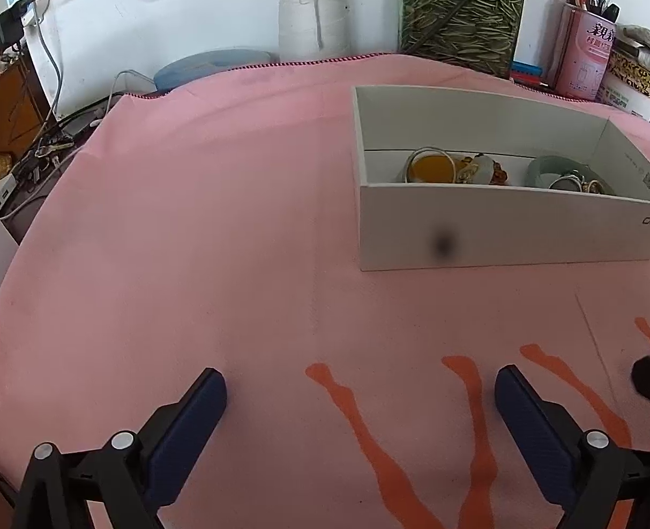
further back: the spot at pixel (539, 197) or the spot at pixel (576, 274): The spot at pixel (576, 274)
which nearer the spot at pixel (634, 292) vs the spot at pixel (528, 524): The spot at pixel (528, 524)
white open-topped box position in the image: (516, 229)
